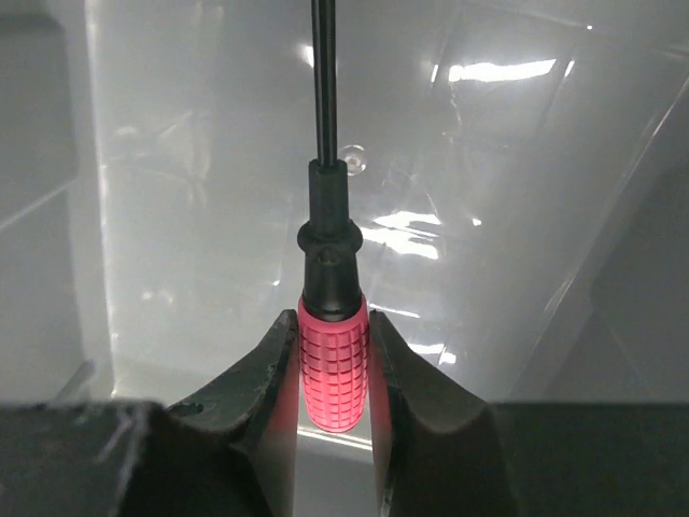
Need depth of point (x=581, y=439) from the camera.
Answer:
It's roughly 0.031 metres from the lens.
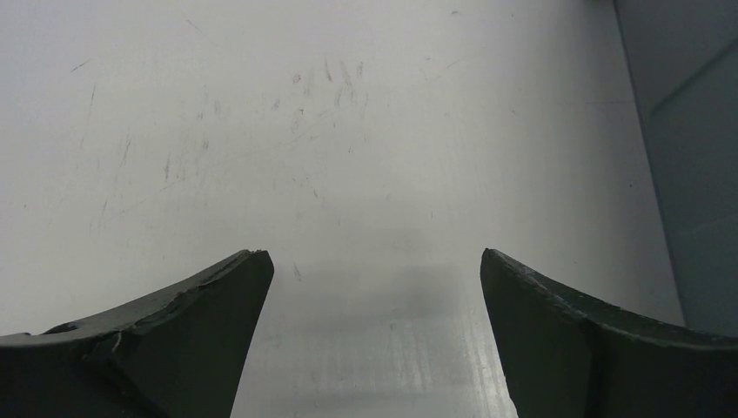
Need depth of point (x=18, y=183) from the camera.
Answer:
It's roughly 0.205 metres from the lens.
